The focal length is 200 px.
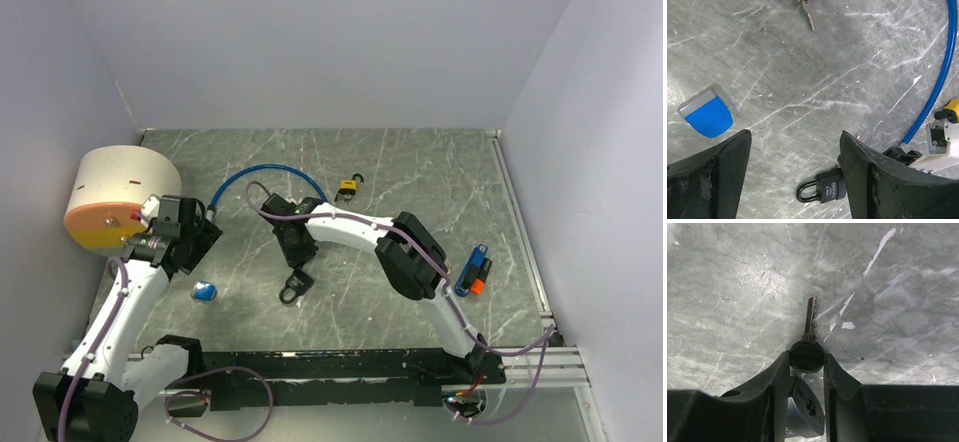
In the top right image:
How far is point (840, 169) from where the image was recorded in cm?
35.1

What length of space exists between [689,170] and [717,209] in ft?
0.096

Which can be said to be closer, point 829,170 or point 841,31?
point 841,31

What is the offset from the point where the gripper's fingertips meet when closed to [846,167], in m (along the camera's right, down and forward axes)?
(0.035, 0.018, -0.024)

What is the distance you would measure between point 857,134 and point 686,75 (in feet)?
0.912

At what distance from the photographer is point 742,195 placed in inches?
11.70

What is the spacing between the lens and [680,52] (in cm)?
20.9

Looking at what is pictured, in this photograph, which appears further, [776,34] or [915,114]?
[915,114]

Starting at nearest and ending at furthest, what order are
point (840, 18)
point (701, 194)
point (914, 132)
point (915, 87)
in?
1. point (701, 194)
2. point (840, 18)
3. point (915, 87)
4. point (914, 132)

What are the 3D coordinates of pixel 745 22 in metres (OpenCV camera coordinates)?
(-0.079, -0.102, 0.228)

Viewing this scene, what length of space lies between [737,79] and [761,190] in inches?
7.11

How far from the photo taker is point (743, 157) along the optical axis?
126mm

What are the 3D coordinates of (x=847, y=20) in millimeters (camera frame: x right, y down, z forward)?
(49, -126, 283)

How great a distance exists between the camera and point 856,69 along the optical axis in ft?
1.032

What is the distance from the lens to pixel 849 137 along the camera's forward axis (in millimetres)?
126

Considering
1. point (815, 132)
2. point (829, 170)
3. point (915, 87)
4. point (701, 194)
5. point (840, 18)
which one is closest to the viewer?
point (701, 194)

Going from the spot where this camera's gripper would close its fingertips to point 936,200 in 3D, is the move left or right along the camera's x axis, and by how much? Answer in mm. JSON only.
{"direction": "right", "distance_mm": 43}

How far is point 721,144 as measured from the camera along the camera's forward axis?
0.108 meters

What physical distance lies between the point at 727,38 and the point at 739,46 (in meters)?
0.015

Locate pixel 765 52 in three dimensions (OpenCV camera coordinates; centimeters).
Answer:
(-6.1, -7.3, 24.7)

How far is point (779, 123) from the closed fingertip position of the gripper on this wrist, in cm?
14.2

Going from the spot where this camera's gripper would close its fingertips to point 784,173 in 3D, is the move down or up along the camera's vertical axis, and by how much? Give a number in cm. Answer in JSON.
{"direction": "down", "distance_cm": 8.6}

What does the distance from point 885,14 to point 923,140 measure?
0.294 m

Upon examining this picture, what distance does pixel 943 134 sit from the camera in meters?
0.229

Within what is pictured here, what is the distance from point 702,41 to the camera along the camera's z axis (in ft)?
0.704

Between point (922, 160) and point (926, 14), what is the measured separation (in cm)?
24.9
